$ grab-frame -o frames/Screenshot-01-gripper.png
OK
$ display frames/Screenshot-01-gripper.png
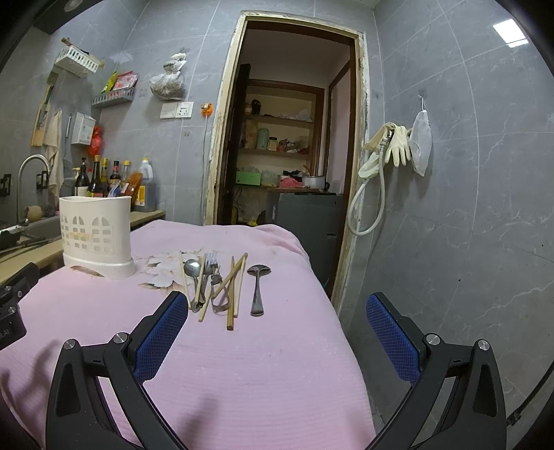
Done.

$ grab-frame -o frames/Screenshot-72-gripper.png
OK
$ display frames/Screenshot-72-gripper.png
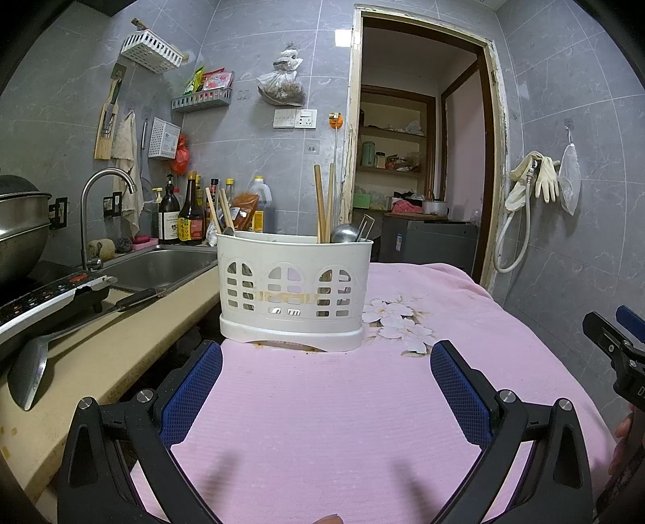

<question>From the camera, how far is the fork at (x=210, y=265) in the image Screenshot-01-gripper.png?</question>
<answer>391 millimetres</answer>
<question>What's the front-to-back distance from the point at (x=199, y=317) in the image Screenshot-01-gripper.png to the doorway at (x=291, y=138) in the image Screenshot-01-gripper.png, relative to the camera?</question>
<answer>1988 millimetres</answer>
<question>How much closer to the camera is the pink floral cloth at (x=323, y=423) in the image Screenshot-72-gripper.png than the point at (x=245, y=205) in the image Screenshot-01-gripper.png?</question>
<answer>2083 millimetres</answer>
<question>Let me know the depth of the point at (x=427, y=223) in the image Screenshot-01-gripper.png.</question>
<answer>633 millimetres</answer>
